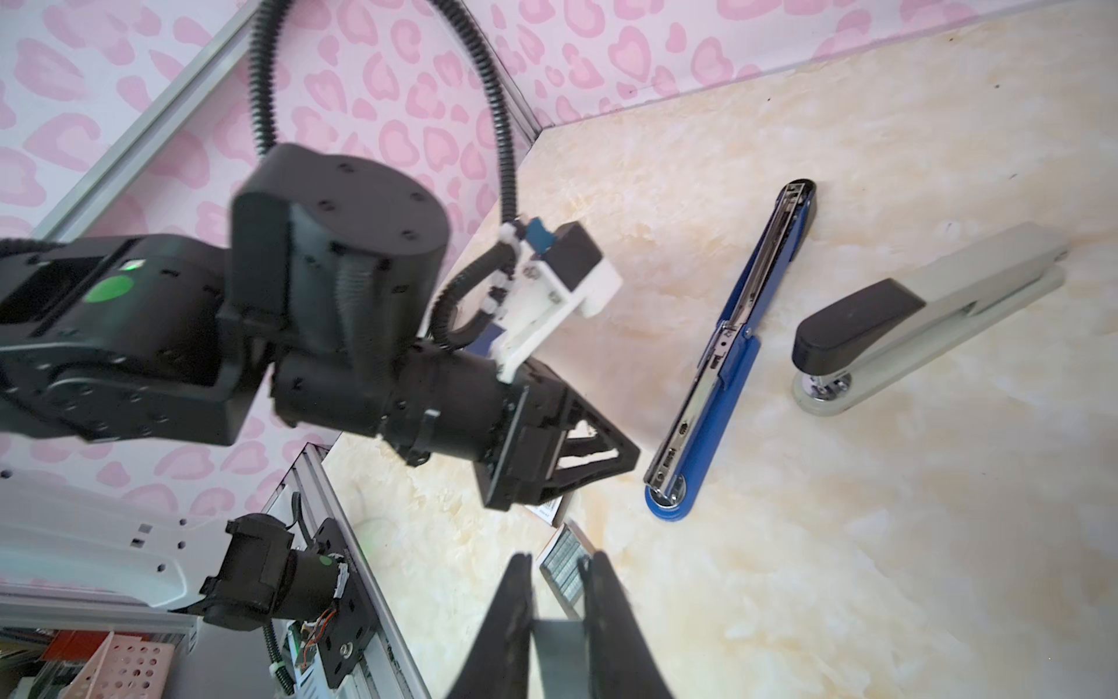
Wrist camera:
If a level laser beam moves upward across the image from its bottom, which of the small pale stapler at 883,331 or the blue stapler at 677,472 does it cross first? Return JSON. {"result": "the blue stapler"}
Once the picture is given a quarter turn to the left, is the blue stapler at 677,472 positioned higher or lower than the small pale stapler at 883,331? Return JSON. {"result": "lower"}
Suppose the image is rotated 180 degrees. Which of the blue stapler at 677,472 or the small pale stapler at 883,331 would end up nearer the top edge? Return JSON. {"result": "the blue stapler"}
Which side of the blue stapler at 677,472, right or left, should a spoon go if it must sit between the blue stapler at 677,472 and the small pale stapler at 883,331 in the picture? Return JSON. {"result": "right"}
